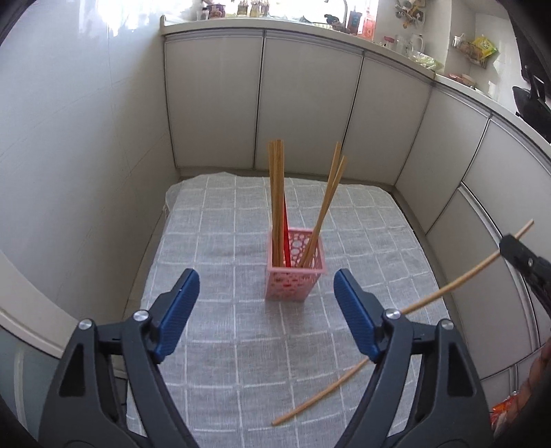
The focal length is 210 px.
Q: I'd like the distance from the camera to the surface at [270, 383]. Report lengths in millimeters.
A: About 221 mm.
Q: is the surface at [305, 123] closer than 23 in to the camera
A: No.
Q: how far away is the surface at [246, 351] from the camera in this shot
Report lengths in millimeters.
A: About 251 mm.
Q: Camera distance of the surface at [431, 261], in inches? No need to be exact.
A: About 29 in.
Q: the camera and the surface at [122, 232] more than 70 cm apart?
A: No.
